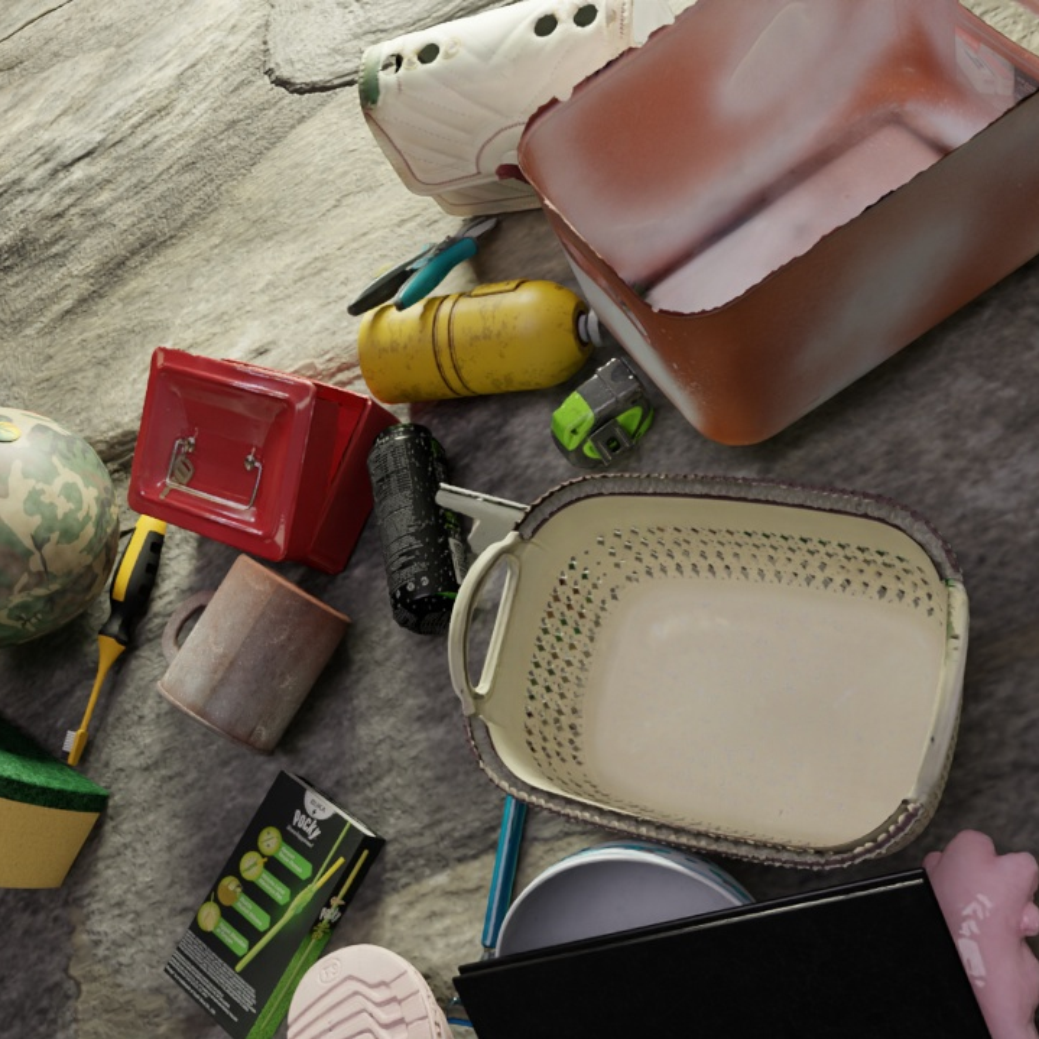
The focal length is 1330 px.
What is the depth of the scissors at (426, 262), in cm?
90.1
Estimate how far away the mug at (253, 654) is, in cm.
88.0
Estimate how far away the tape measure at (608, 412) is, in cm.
81.4
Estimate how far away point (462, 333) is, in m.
0.839
